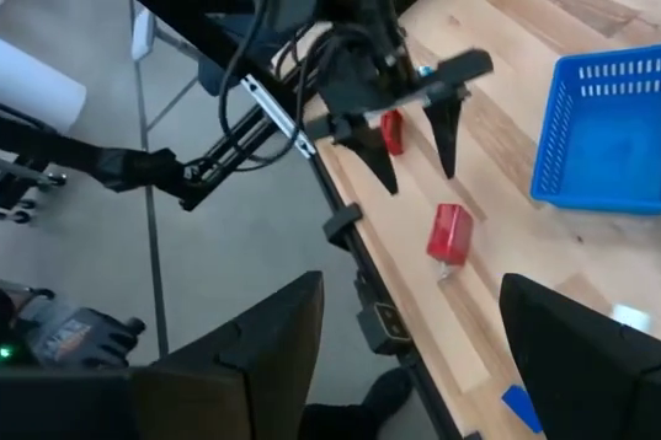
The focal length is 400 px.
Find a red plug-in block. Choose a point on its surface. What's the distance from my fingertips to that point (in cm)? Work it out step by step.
Where the fingertips would meet: pixel (414, 289), depth ≈ 10.9 cm
Red plug-in block: pixel (453, 226), depth ≈ 40.8 cm
Forward = object depth − fingertip depth = 40.8 − 10.9 = 29.9 cm
Right of the fingertips ≈ 6.9 cm
Down from the fingertips ≈ -1.3 cm
Straight-line distance = √(forward² + right² + down²) = √(29.9² + 6.9² + (-1.3)²) = 30.7 cm
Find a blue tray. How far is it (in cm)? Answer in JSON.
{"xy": [614, 150], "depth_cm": 39.1}
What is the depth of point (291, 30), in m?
0.294
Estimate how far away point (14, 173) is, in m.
3.400
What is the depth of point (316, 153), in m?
0.625
